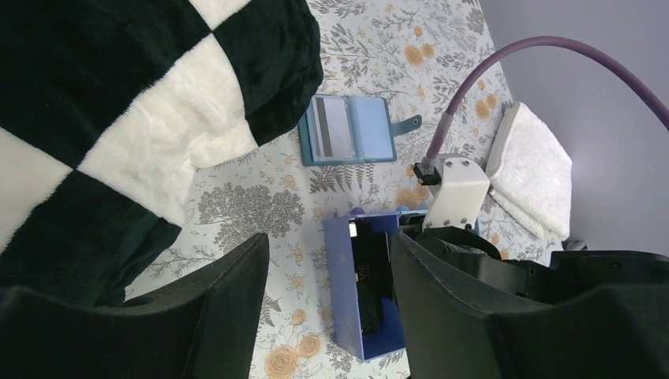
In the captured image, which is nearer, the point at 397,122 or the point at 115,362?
the point at 115,362

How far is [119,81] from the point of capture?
212 mm

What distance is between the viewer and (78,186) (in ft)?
0.656

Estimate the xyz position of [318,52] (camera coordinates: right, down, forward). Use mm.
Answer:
(-21, -162, 390)

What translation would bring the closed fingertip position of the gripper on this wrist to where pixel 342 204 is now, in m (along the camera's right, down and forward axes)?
(0.011, -0.002, 0.333)

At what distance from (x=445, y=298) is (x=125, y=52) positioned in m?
0.237

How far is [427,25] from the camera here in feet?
2.059

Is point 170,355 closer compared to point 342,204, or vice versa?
point 170,355

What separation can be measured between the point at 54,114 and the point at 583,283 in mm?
312

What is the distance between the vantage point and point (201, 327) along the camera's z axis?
74 millimetres

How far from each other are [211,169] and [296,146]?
0.116 m

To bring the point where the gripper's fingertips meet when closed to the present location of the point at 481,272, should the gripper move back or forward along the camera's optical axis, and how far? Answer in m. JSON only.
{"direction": "forward", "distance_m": 0.038}

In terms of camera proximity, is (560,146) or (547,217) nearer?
(547,217)

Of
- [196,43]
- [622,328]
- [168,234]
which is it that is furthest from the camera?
[168,234]

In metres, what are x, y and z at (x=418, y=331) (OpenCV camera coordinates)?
(0.025, 0.042, 0.103)

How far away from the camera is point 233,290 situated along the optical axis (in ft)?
0.313

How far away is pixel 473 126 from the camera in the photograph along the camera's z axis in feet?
2.111

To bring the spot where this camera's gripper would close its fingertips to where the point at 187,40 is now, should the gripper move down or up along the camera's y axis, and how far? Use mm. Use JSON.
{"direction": "up", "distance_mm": 130}

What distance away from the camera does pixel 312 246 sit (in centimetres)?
45.0

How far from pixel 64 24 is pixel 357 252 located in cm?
36.6

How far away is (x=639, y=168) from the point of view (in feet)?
2.116

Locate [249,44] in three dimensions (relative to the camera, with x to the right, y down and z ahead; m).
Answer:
(-0.074, -0.126, 0.287)

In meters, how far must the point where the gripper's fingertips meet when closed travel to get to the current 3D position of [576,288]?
0.155

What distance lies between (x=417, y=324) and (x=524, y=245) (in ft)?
2.156

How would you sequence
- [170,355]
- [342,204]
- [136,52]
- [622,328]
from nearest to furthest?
[622,328]
[170,355]
[136,52]
[342,204]

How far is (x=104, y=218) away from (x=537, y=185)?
2.197 ft

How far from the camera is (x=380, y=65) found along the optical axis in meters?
0.557
